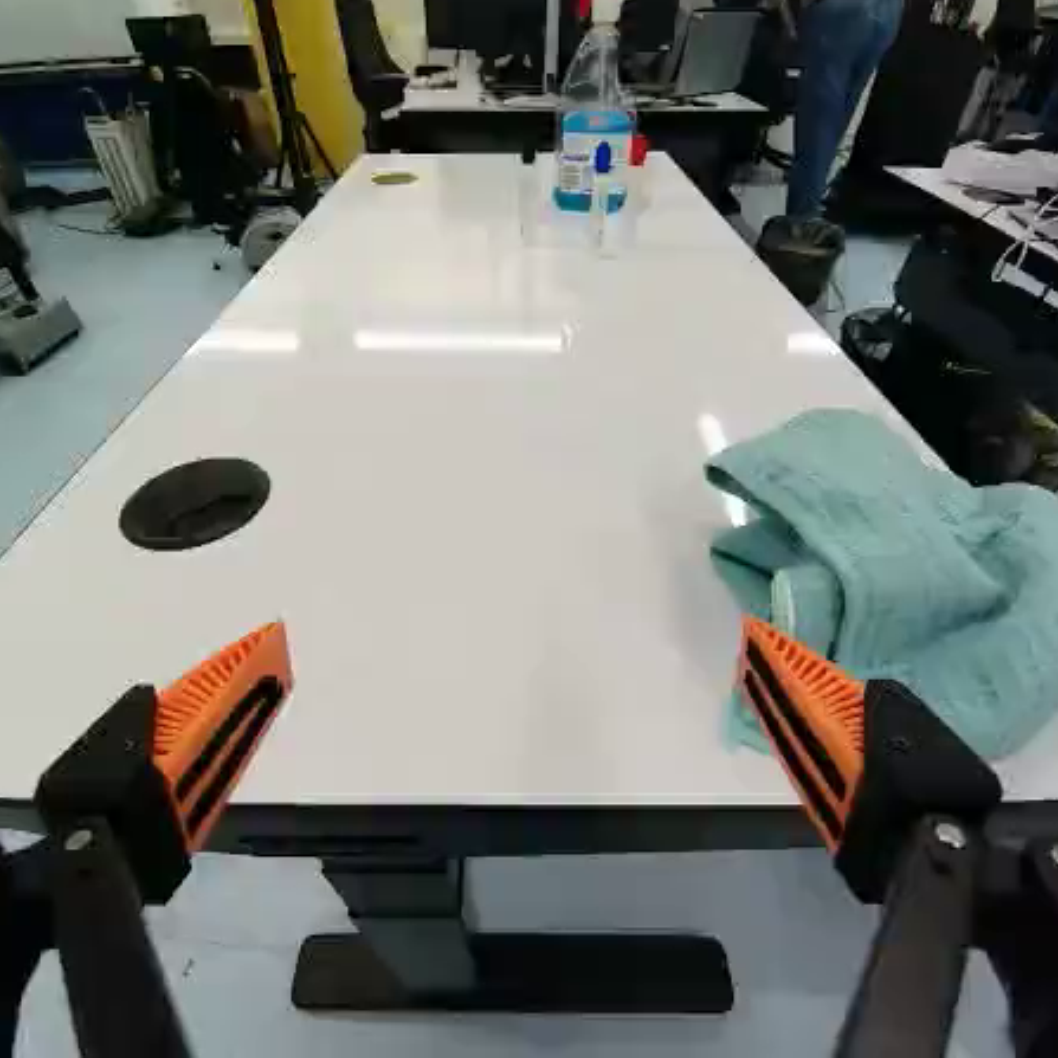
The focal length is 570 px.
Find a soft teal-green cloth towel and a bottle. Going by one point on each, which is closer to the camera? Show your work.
Soft teal-green cloth towel: at (955, 590), depth: about 22.3 cm
Bottle: at (592, 100), depth: about 65.1 cm
Compare the depths: 22.3 < 65.1
Answer: soft teal-green cloth towel
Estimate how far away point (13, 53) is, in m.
3.951
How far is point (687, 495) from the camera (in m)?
0.365
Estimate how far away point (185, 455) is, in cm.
40.2
